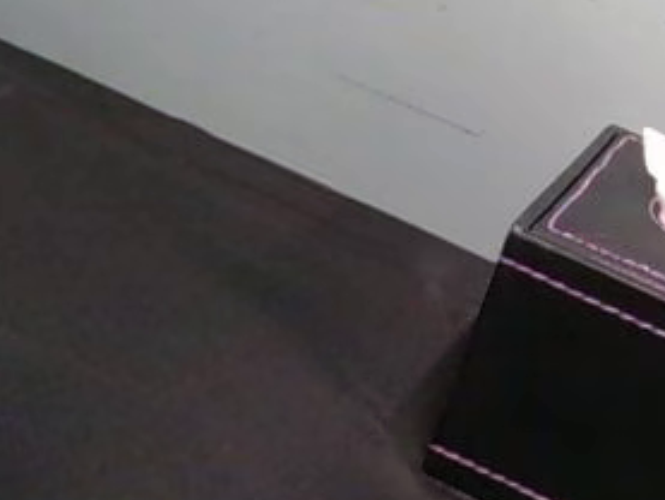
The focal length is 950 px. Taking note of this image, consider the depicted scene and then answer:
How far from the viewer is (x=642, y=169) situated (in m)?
0.33

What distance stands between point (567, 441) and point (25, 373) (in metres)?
0.17

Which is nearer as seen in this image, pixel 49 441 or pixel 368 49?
pixel 49 441

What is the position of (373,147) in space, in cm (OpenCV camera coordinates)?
(3.4, -8.0, 75.3)

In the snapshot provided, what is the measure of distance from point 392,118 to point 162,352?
43.3cm

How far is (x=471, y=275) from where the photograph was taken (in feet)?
1.41

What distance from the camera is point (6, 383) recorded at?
310 mm

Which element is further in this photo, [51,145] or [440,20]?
[440,20]

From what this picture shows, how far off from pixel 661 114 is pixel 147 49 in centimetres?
43.0

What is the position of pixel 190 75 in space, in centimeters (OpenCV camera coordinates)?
(-11.3, -14.3, 81.3)

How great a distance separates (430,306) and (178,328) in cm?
10.7

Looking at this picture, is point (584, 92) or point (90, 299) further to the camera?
point (584, 92)

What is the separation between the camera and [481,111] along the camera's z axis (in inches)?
27.45

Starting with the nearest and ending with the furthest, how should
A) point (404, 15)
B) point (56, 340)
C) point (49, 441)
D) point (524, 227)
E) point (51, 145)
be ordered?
point (524, 227) < point (49, 441) < point (56, 340) < point (51, 145) < point (404, 15)

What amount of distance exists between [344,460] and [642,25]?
1.417 feet

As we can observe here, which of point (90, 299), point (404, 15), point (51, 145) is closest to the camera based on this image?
point (90, 299)

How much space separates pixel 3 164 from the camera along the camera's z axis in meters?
0.42

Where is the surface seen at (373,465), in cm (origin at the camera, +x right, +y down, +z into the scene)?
(1.4, 7.0, 31.0)

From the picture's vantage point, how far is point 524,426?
28.7 cm

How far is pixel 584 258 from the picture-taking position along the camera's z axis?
259mm

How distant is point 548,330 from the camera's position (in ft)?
0.89

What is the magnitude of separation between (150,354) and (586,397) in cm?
15.1

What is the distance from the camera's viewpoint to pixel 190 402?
320 millimetres
